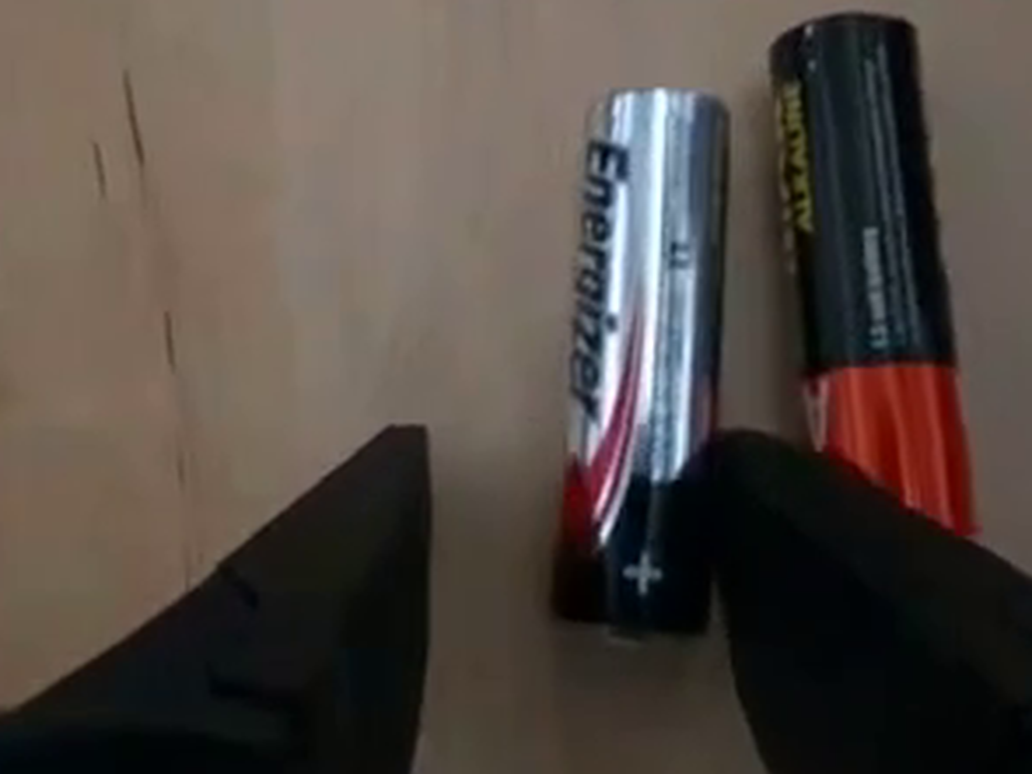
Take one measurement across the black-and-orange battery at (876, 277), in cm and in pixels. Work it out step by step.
Actual span ≈ 1.3 cm
Edges: (794, 287), (944, 269)
Span in the image = √((944 - 794)² + (287 - 269)²) = 151 px
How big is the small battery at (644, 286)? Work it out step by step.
Actual span ≈ 4.8 cm
Edges: (629, 632), (653, 93)
Span in the image = √((653 - 629)² + (632 - 93)²) = 540 px
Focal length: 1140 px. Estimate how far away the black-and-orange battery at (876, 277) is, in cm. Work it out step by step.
Distance = focal length × actual span / span in the image = 1140 × 1.3 / 151 = 9.8 cm
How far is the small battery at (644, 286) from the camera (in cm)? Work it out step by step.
Distance = focal length × actual span / span in the image = 1140 × 4.8 / 540 = 10.1 cm
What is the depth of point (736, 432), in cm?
10.2
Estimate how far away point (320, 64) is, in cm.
12.1
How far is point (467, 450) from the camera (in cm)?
11.0
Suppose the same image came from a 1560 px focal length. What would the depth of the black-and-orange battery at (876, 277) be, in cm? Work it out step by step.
Distance = focal length × actual span / span in the image = 1560 × 1.3 / 151 = 13.4 cm
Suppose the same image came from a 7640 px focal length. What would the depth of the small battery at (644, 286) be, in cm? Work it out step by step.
Distance = focal length × actual span / span in the image = 7640 × 4.8 / 540 = 67.9 cm
